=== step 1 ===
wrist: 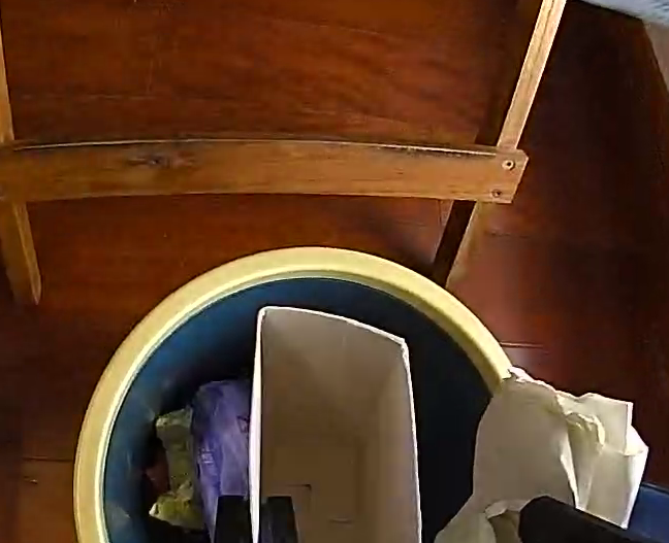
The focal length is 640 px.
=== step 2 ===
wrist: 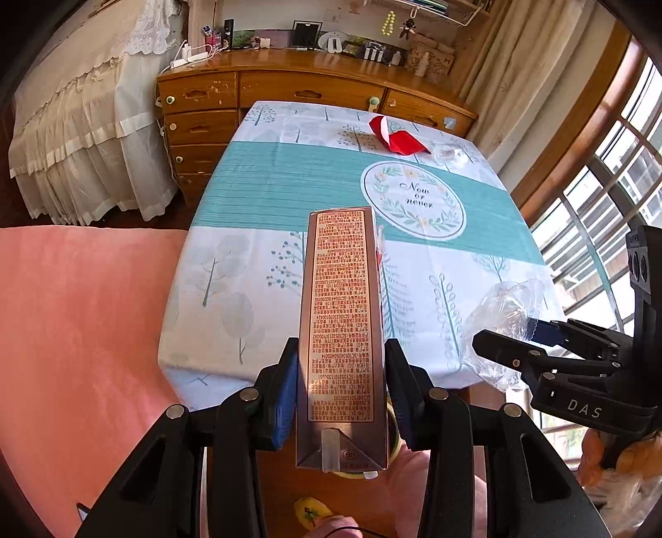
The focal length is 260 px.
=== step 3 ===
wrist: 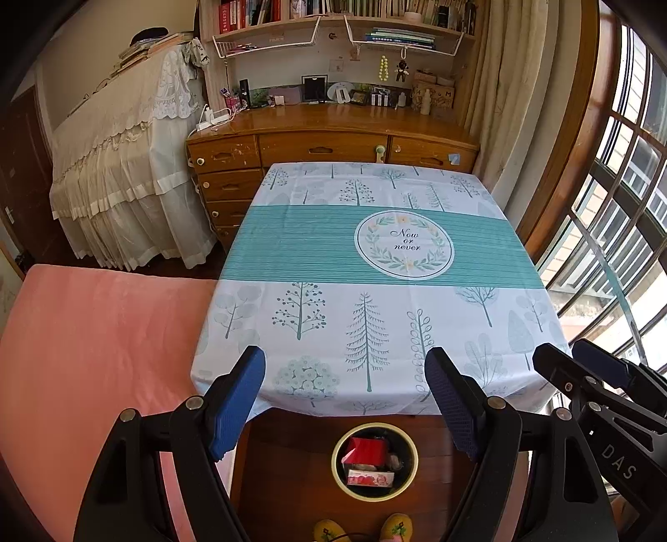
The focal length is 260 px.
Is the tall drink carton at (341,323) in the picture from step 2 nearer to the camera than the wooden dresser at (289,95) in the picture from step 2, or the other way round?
the tall drink carton
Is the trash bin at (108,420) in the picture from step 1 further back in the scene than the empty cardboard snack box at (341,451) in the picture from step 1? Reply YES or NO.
YES
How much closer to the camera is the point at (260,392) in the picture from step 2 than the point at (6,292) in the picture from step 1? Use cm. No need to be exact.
44 cm
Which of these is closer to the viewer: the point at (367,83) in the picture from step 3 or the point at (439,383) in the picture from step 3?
the point at (439,383) in the picture from step 3
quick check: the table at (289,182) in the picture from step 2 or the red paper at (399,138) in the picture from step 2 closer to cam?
the table
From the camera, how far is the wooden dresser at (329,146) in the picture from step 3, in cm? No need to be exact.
~84 cm
